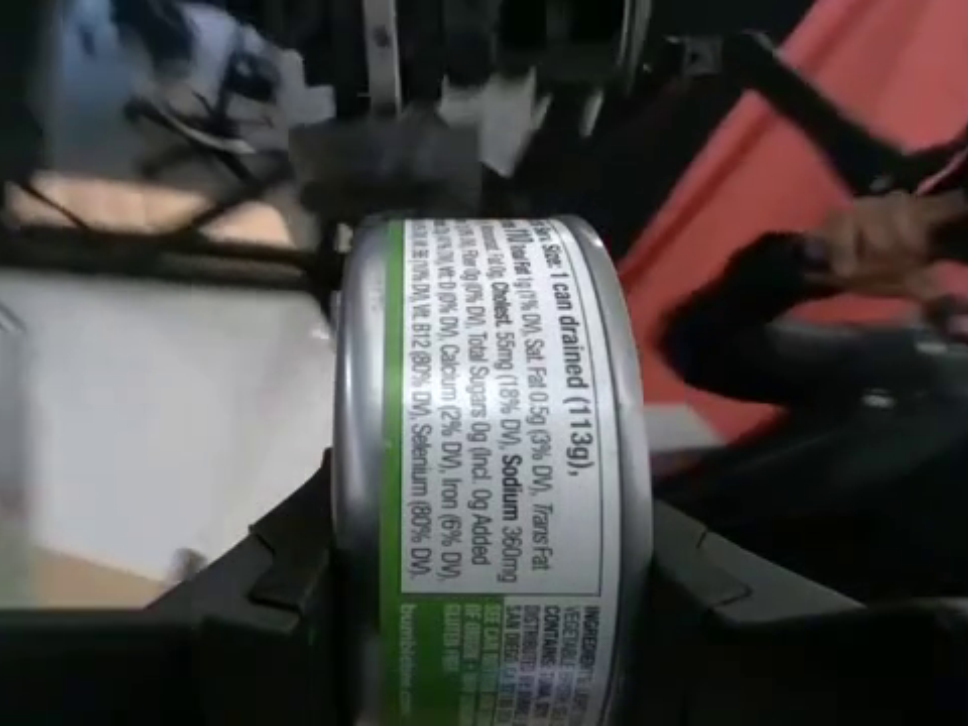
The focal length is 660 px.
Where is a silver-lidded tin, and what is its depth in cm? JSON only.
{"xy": [491, 426], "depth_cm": 6.9}
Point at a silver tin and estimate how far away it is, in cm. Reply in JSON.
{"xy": [366, 299], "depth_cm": 7.9}
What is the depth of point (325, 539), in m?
0.072
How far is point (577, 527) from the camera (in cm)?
6.7
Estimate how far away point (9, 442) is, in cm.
52.0
